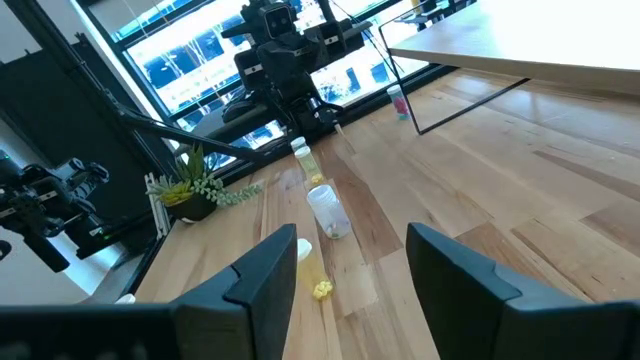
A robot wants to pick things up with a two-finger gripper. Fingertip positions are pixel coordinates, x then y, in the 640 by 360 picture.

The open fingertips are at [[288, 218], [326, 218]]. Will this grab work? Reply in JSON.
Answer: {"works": false, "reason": "finger_hits_object"}

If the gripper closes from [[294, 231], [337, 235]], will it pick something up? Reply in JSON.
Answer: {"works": false, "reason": "misses"}

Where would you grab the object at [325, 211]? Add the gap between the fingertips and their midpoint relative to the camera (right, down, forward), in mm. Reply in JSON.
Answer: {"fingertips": [[306, 216], [355, 207]], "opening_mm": 69, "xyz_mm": [4, 38, 387]}

